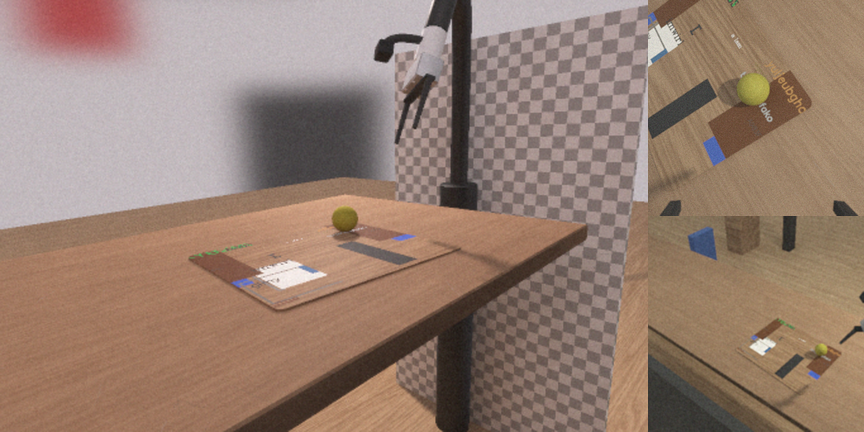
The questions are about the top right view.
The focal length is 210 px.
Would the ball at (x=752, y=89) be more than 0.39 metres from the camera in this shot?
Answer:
no
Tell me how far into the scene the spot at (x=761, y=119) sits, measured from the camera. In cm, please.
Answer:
Around 28.3 centimetres.
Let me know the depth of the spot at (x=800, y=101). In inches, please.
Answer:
10.9 inches.
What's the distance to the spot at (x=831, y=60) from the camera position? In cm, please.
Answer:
The depth is 28.3 centimetres.
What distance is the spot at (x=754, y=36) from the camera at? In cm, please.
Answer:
I'd say 31.3 centimetres.
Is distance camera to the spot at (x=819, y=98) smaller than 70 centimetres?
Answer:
yes
